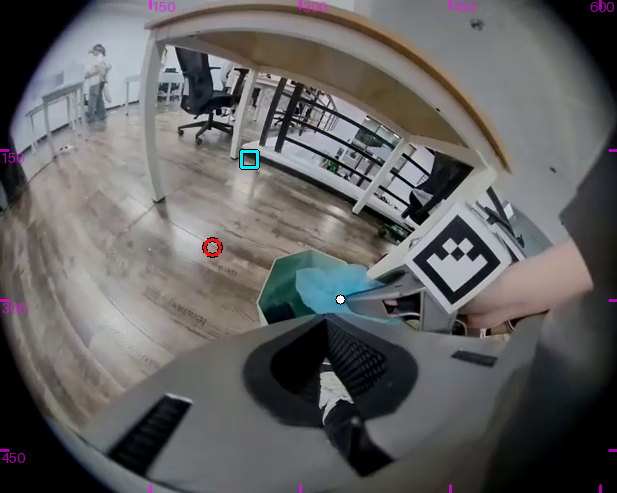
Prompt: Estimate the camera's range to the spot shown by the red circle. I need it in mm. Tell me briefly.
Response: Depth: 477 mm.

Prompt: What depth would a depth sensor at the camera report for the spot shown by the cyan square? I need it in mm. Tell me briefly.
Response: The depth is 1010 mm.

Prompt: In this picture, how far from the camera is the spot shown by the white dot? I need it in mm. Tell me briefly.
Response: Somewhere near 194 mm.

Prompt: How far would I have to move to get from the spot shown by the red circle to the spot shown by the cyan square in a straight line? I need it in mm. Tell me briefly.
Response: I get 876 mm.

